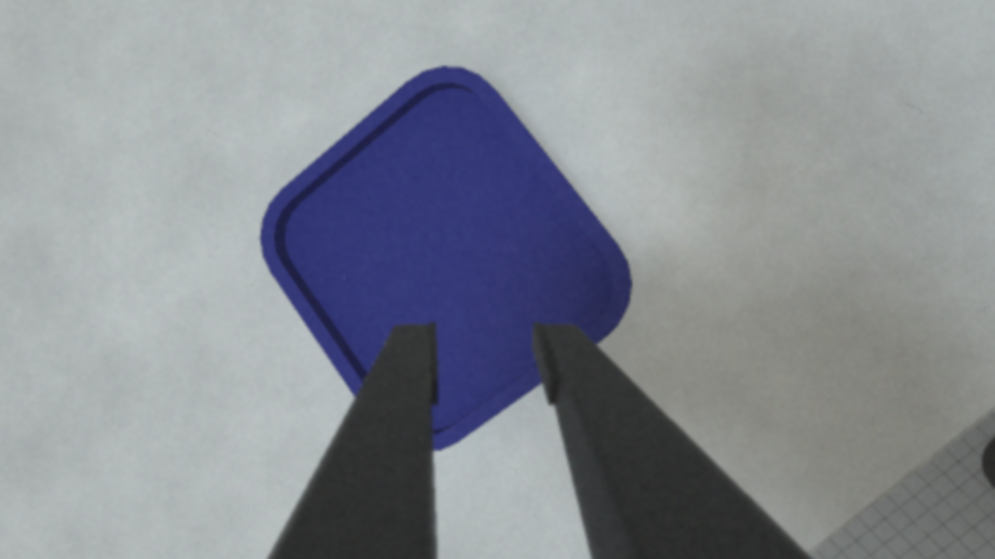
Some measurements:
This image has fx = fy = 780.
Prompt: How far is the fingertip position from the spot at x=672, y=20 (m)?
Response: Looks like 0.214 meters.

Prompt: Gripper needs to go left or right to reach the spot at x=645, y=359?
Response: Right, judging by the image.

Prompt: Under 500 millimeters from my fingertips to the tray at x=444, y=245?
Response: yes

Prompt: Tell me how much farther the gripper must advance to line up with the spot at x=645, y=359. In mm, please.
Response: The spot at x=645, y=359 is 148 millimeters ahead.

